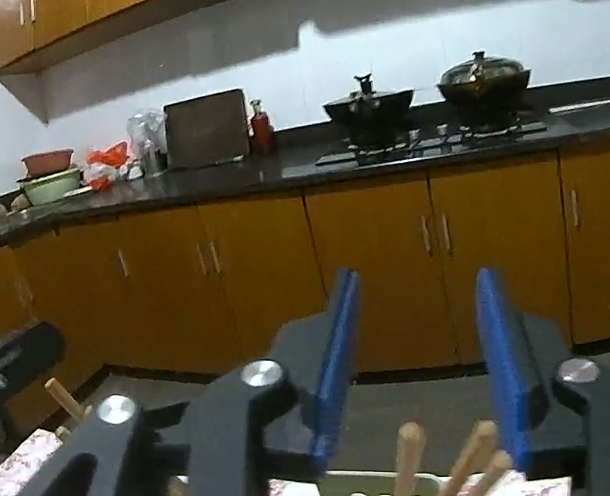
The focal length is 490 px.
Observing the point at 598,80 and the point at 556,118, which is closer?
the point at 556,118

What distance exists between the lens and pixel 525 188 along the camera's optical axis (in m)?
1.277

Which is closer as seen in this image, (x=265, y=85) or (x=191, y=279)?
(x=191, y=279)

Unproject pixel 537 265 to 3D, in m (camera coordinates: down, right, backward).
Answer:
(0.070, 0.685, -1.343)

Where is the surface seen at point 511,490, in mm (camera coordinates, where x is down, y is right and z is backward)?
(234, 173, -384)

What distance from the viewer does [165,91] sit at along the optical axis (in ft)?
7.153

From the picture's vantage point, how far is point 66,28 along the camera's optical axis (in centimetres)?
183.2

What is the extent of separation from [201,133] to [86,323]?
3.282 ft

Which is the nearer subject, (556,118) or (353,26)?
(556,118)

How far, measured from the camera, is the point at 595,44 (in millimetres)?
1525

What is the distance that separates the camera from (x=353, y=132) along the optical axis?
5.273 feet

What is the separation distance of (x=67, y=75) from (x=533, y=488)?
9.047 ft

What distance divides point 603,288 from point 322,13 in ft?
4.901

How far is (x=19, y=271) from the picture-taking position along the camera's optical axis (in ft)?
5.618

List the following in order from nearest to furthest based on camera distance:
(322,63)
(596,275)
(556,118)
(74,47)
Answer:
(596,275), (556,118), (322,63), (74,47)

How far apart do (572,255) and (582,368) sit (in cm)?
142.7

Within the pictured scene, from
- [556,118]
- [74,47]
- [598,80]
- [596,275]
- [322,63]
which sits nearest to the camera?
[596,275]

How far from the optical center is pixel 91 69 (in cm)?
230.1

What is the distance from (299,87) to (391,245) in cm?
87.7

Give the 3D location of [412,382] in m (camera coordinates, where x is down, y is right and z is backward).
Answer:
(0.481, 0.357, -1.650)

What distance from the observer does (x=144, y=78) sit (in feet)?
7.220

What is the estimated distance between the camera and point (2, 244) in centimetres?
164.4

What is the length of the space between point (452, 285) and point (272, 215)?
1.962 ft
